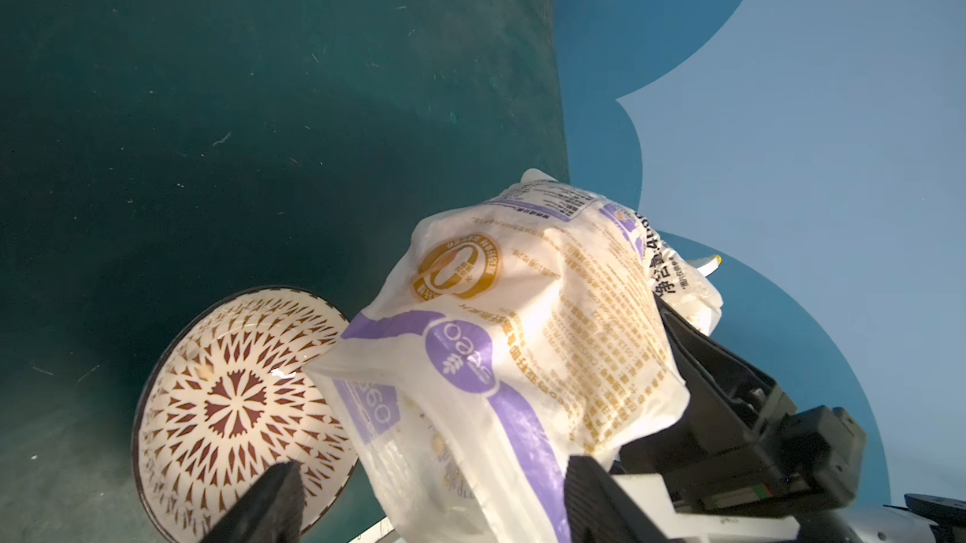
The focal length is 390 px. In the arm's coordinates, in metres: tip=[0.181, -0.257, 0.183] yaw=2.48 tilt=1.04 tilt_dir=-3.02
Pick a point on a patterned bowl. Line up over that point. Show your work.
Patterned bowl: pixel (232, 411)
Spot straight below the gripper: (197, 390)
Offset right in the image ≈ 0.019 m
Offset up in the image ≈ -0.013 m
Image right, in the arm's axes = (cos(yaw), sin(yaw)) = (cos(2.48), sin(2.48)) = (-0.789, 0.614)
Image up, in the arm's axes = (-sin(yaw), cos(yaw)) = (-0.614, -0.789)
Move = offset right × image right + offset up × image up = 0.019 × (-0.789, 0.614) + (-0.013) × (-0.614, -0.789) = (-0.007, 0.022) m
Target = tip + move = (0.181, -0.257) + (-0.007, 0.022) = (0.174, -0.235) m
Length of the move = √((-0.007)² + 0.022²) = 0.023 m
Lined up to begin with (within 0.02 m)? 0.023 ≥ 0.02, so no
